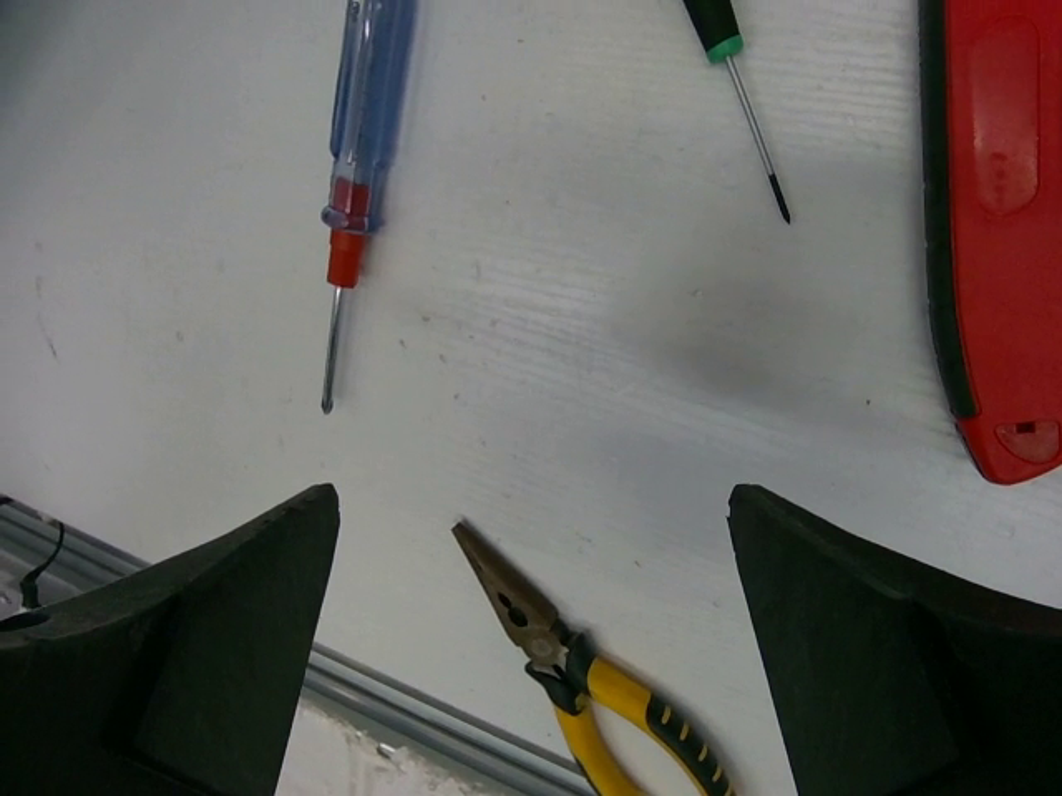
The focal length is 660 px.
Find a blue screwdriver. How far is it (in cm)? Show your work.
Pixel: (369, 100)
Endpoints: (327, 200), (381, 207)
Size in pixels = √((381 - 327)² + (207 - 200)²) = 54 px
Real size ≈ 1.9 cm
Depth = focal length · real size / size in pixels = 660 · 1.9 / 54 = 23.2 cm
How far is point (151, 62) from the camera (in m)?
0.255
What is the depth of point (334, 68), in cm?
22.7
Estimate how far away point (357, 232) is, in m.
0.230
